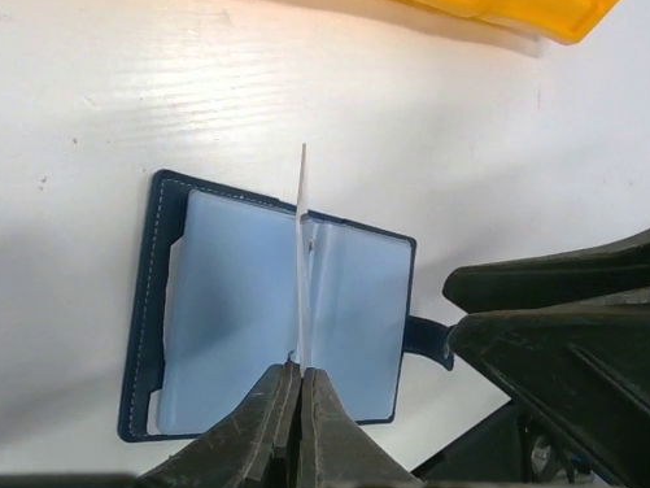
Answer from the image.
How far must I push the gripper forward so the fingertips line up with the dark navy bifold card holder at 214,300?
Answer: 6.4 cm.
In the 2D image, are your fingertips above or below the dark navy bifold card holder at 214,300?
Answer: Below.
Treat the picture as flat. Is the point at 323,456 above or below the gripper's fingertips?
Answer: Below.
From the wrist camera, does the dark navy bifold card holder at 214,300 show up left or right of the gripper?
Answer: Left.
